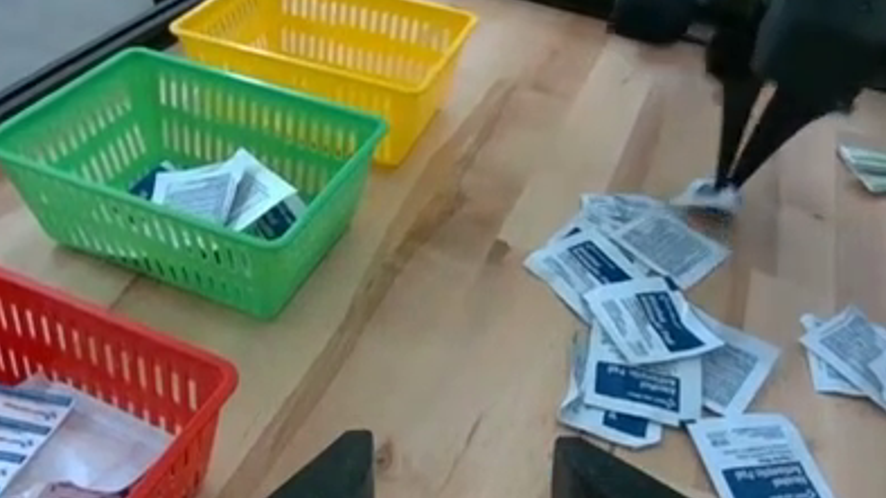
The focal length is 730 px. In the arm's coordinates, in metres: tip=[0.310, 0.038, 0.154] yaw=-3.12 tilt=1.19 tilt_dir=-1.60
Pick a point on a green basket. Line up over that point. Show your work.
Green basket: at (156, 107)
Going straight down, the gripper lands: below the picture
Error right in the picture ≈ -0.133 m
Error up in the picture ≈ 0.310 m
Picture right, in the arm's axes = (cos(yaw), sin(yaw)) = (cos(-3.12), sin(-3.12)) = (-1.000, -0.022)
Picture up, in the arm's axes = (-sin(yaw), cos(yaw)) = (0.022, -1.000)
Move = error right · picture right + error up · picture up = -0.133 · (-1.000, -0.022) + 0.310 · (0.022, -1.000) = (0.140, -0.307) m
New position = tip + move = (0.310, 0.038) + (0.140, -0.307) = (0.450, -0.269) m
Length of the move = √(0.140² + (-0.307)²) = 0.337 m
Already lined up (within 0.02 m)? 0.337 ≥ 0.02, so no
